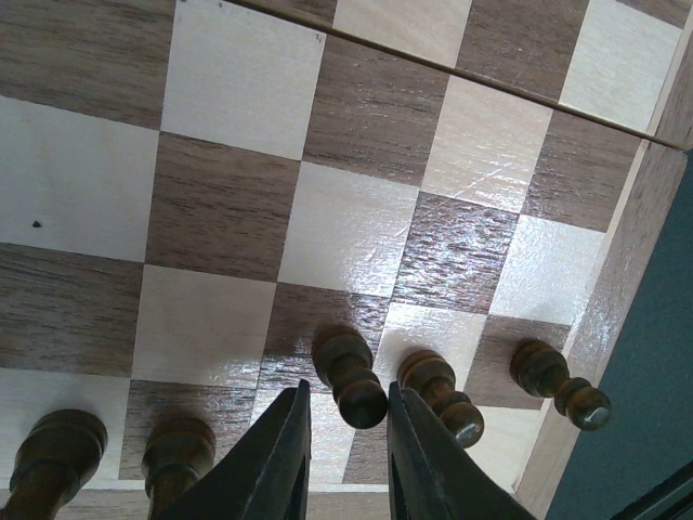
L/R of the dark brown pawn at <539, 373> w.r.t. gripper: right
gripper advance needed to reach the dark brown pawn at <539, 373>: 24mm
